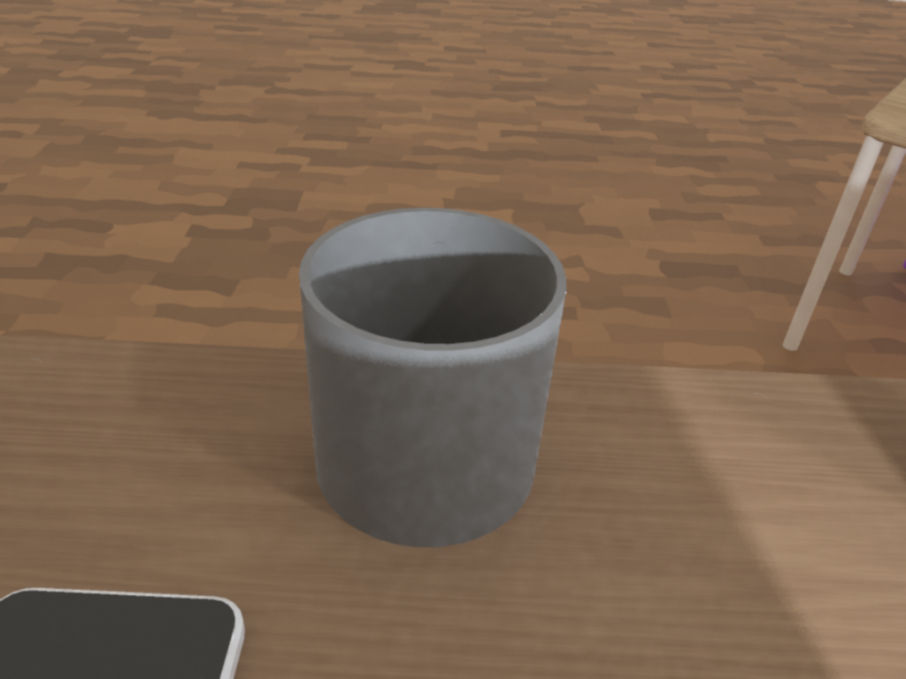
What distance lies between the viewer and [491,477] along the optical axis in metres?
0.249

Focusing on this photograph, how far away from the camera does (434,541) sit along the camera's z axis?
0.854ft

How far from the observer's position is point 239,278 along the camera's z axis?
1.568 m

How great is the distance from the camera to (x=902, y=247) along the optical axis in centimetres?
182.9

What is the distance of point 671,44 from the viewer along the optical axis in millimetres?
3171

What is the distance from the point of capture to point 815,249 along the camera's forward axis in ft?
5.891

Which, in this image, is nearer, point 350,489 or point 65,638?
point 65,638

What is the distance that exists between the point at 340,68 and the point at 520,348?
269.5 cm

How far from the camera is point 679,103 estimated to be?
2578mm

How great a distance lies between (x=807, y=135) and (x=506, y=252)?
2480 mm

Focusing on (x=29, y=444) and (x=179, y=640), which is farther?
(x=29, y=444)

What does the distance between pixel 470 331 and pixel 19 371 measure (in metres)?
0.198

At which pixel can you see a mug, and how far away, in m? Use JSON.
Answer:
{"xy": [428, 406], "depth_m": 0.222}

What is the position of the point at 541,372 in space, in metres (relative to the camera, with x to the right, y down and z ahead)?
(0.028, 0.011, 0.238)

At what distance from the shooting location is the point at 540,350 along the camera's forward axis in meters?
0.230

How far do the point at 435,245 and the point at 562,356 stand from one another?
114.8 centimetres

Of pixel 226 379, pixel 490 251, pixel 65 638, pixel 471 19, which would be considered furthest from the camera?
pixel 471 19

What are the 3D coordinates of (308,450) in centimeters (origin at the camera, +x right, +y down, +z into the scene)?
(-5.7, 4.4, 29.6)
